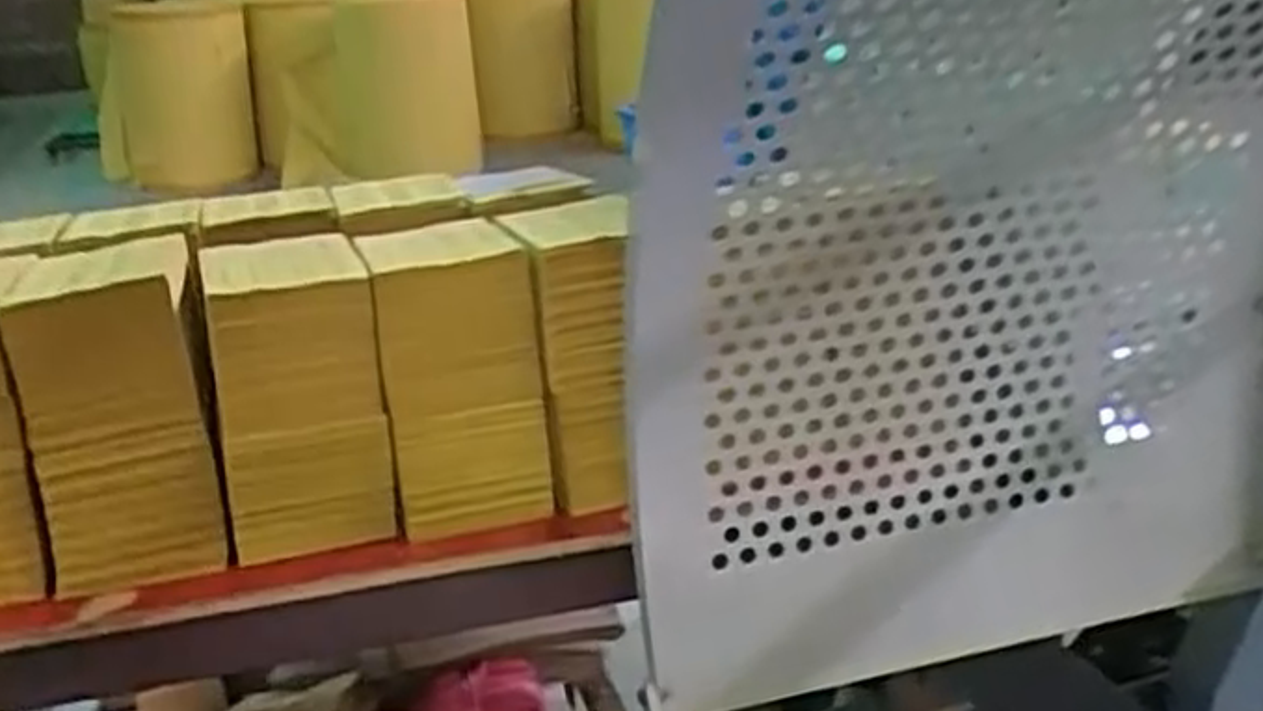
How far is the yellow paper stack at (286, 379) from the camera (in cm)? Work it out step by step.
Opposite edges: (280, 239), (319, 553)
True span ≈ 24.8 cm
Span in pixels = sqrt((319 - 280)^2 + (553 - 239)^2) = 316 px
Focal length ≈ 1240 px
Distance from the camera = focal length * true span / span in pixels = 1240 * 24.8 / 316 = 97.3 cm
